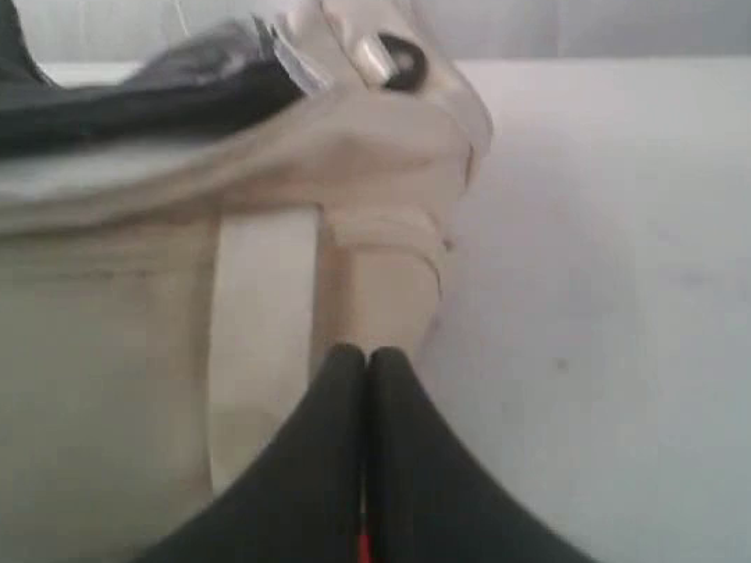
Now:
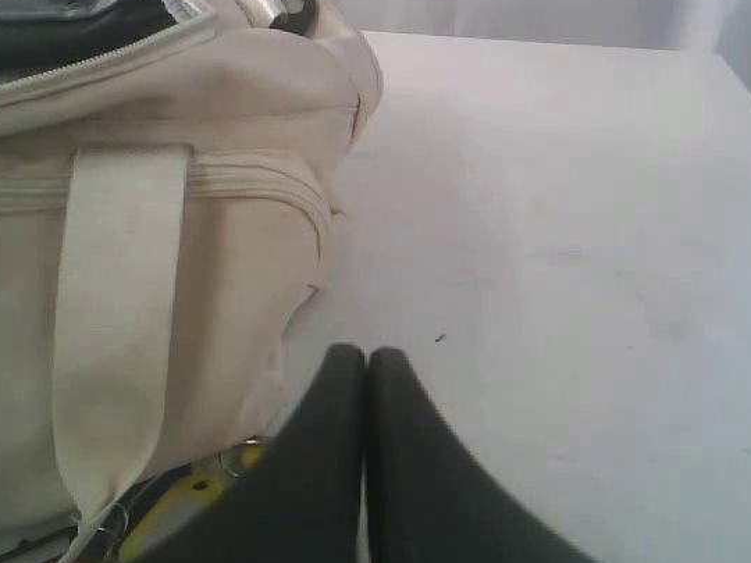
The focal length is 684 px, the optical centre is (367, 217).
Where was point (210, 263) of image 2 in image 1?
[340, 310]
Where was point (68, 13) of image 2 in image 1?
[200, 80]
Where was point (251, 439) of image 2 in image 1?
hidden
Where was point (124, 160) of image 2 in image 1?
[262, 221]
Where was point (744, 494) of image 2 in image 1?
out of view
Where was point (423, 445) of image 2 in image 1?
on the gripper
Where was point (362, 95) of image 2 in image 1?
[473, 145]
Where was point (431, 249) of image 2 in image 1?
[547, 283]
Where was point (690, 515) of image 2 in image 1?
out of view
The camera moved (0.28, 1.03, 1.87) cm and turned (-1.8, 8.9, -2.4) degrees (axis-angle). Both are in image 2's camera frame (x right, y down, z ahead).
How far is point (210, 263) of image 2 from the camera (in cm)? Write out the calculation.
In image 1: (340, 310)
Lens distortion: small
With the camera's turn undone = (340, 310) rotated by (1.8, -8.9, 2.4) degrees = (229, 286)
Disparity in y = 286 - 263 = 23 px
Pixels from centre = 286 - 217 = 69 px
Depth = (focal length * move down - pixels from centre * move ahead) / disparity = (684 * 1.03 - 69 * 1.87) / 23 = (704.52 - 129.03) / 23 = 575.49 / 23 = 25.0 cm
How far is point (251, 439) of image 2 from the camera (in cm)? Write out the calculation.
In image 1: hidden, so can't triangulate
Depth by eye ~ 28.6 cm
